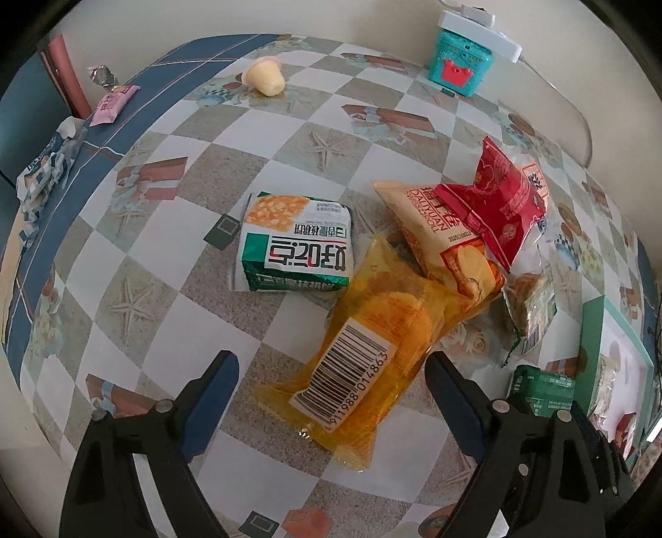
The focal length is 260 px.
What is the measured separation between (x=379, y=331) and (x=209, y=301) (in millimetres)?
105

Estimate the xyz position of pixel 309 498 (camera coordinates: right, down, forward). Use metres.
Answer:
(-0.012, 0.129, 0.113)

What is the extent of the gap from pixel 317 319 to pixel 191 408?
9.3 cm

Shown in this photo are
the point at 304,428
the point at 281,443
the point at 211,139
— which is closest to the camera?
the point at 304,428

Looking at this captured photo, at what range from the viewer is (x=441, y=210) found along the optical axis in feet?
0.462

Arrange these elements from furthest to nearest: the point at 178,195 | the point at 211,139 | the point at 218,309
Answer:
the point at 211,139 > the point at 178,195 > the point at 218,309

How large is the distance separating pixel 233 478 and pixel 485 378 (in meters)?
0.177

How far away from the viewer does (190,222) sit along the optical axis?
6.39 inches

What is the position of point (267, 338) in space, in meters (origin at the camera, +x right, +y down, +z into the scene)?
(-0.036, 0.032, 0.143)

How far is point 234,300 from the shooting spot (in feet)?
0.486

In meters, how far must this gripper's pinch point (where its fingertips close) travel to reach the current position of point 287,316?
0.034

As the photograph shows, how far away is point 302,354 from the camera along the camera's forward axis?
0.142 meters

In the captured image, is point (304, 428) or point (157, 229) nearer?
point (304, 428)

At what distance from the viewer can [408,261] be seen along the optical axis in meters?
0.163

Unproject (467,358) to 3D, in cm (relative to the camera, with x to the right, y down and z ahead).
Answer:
(9.1, 4.9, 14.5)

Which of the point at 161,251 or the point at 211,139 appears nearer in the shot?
the point at 161,251

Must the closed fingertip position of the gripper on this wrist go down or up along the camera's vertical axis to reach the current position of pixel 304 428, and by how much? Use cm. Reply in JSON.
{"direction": "down", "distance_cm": 3.1}

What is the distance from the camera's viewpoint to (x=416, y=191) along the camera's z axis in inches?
5.77

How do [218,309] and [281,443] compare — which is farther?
[218,309]

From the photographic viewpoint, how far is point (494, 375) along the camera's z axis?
142 mm

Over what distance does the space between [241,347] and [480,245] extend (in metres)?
0.155

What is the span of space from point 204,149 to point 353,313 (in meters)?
0.196

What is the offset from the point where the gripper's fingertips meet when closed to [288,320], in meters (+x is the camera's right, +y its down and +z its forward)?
(-0.024, -0.014, 0.016)

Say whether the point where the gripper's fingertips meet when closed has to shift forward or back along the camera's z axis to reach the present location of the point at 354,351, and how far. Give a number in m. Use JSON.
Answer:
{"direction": "back", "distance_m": 0.027}

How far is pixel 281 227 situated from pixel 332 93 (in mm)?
198

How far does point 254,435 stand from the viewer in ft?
0.407

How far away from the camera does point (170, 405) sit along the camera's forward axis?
6.4 cm
